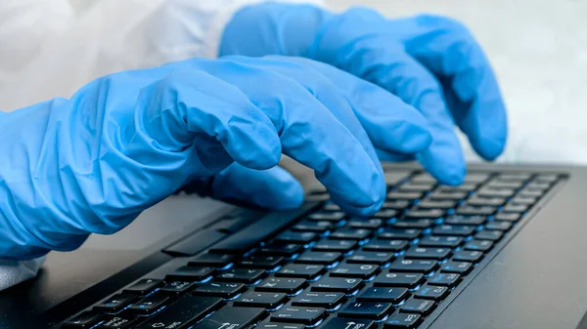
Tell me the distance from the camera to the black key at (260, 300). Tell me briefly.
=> I'd estimate 43.3 centimetres.
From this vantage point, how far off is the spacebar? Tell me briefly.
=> Maybe 52.6 centimetres.
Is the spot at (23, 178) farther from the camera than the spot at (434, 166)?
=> No.
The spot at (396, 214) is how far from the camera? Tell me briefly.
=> It's about 54.6 centimetres away.
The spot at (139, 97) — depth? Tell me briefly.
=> 46.3 centimetres, roughly.
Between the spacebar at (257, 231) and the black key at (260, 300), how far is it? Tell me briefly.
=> Somewhere around 9.5 centimetres.
